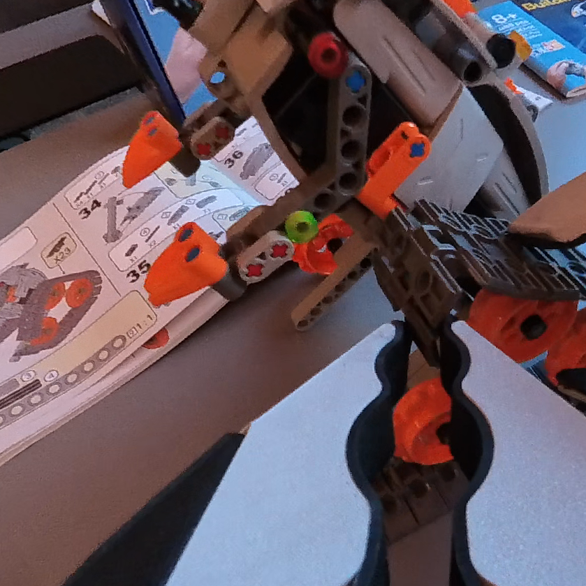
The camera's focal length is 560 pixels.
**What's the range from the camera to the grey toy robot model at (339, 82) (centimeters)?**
The camera is 13.2 cm from the grey toy robot model at (339, 82).

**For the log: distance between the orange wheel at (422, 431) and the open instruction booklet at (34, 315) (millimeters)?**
About 213 mm apart.

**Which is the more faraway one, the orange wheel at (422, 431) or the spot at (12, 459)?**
I'd go with the spot at (12, 459).

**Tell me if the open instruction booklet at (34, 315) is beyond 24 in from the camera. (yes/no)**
no

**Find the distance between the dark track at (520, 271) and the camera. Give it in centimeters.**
The dark track at (520, 271) sits about 13.6 cm away.

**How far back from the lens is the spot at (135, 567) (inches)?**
It's roughly 3.0 in from the lens.

